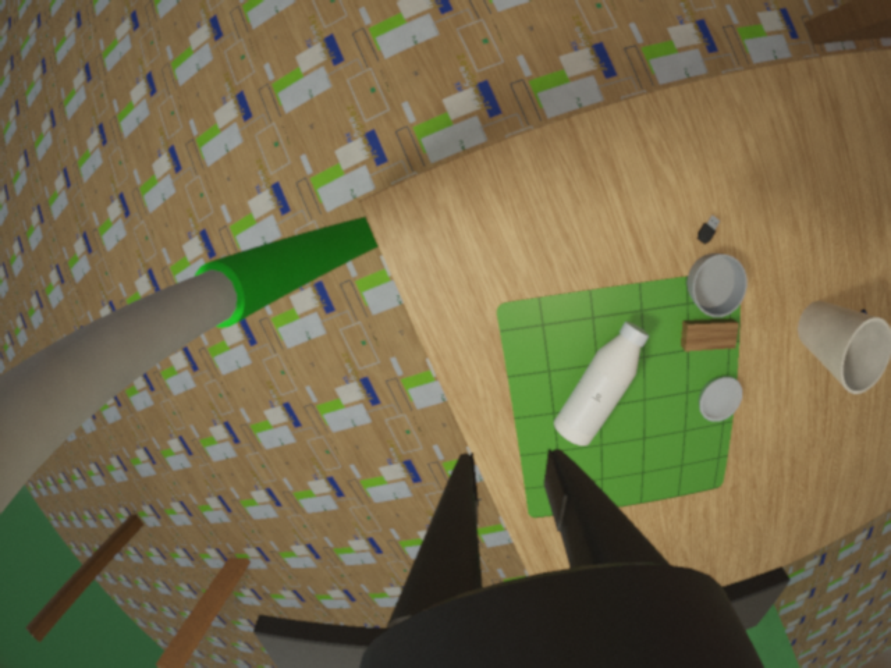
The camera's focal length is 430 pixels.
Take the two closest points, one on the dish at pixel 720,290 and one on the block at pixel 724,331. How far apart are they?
About 11 millimetres.

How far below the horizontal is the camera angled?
About 68 deg.

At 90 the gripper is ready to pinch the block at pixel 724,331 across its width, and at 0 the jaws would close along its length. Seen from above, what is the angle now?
About 5 deg.

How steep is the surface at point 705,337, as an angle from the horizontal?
About 0 deg.

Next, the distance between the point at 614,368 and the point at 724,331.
About 147 millimetres.

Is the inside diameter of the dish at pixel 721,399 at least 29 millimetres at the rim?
Yes.

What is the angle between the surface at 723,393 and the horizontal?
About 0 deg.

